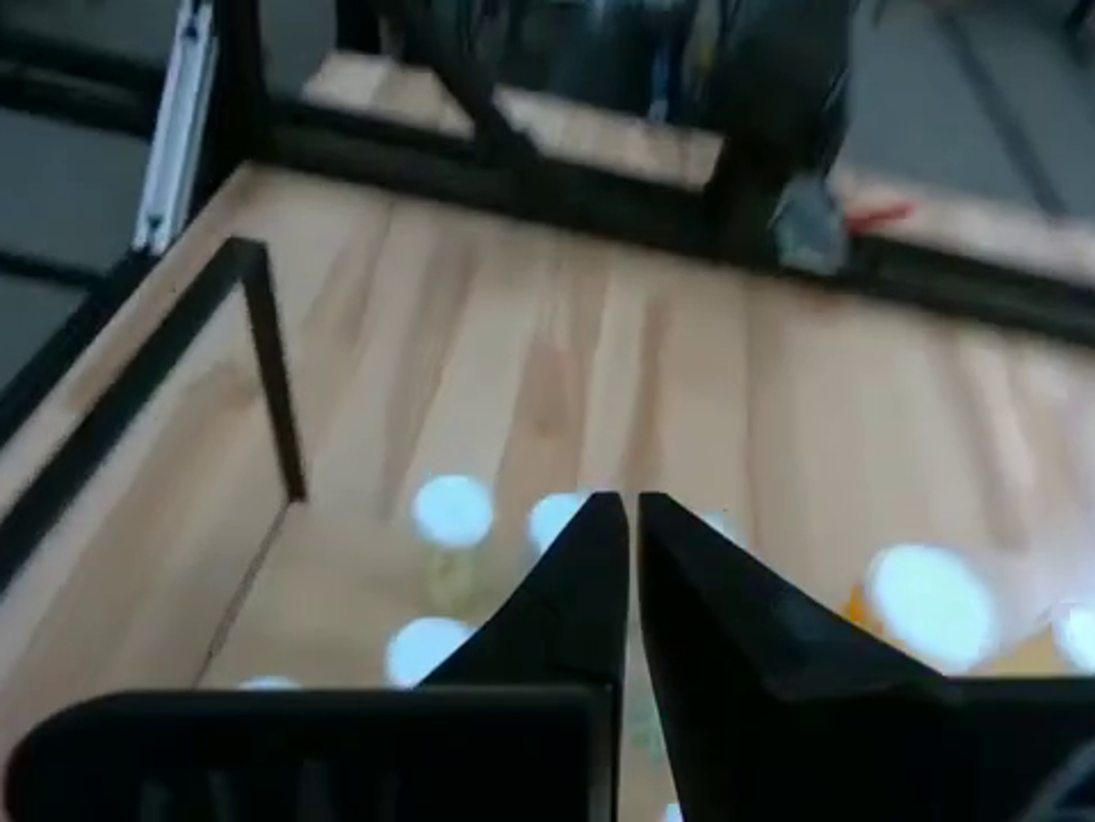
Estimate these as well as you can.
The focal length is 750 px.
Input: What would you say the width of the white cap at <452, 512> is? Answer in a sentence.
Output: It measures about 2.6 cm.
